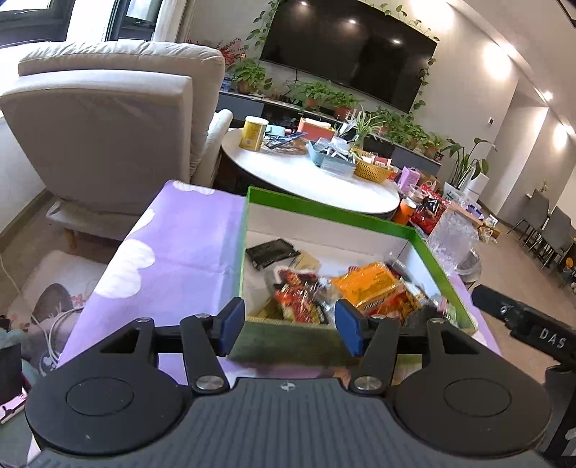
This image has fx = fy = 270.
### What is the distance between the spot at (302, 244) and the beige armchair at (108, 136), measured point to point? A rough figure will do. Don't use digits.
Forty-eight centimetres.

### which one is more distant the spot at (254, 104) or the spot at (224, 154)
The spot at (254, 104).

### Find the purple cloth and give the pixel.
(180, 252)

